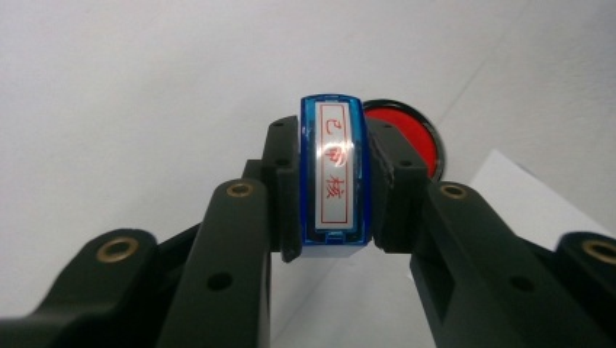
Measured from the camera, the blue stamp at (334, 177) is 4.0 inches away.
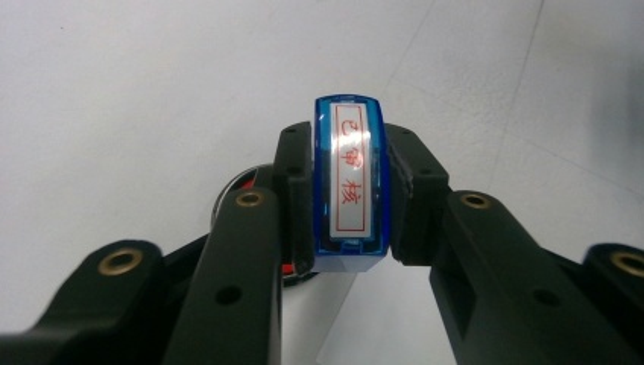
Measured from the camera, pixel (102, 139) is 7.7 inches away.
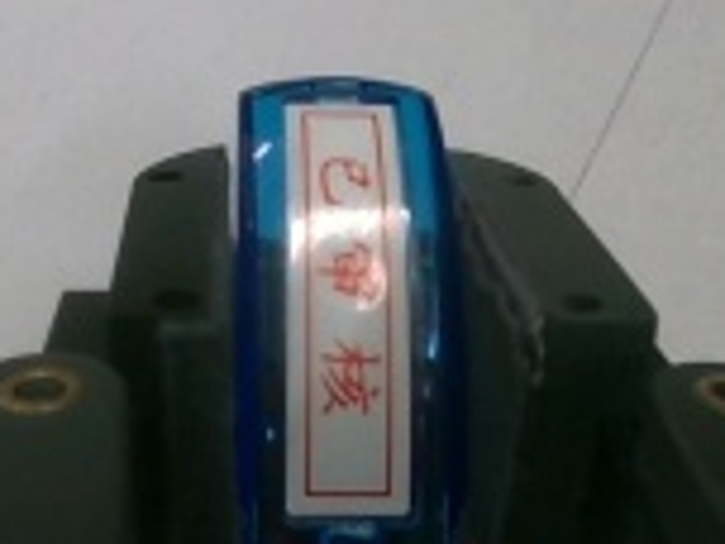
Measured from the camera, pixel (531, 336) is 3.4 inches away.
